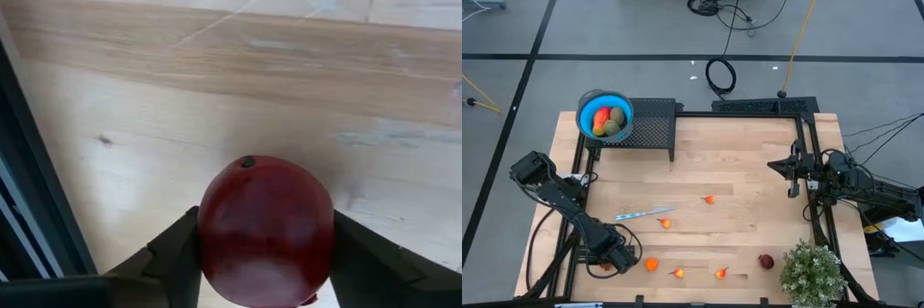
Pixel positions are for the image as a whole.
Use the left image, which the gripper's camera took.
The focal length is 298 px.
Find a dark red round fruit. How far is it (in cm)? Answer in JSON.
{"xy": [267, 228], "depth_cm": 8.4}
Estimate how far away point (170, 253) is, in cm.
7.1
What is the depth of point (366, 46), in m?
0.074
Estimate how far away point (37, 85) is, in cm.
11.4
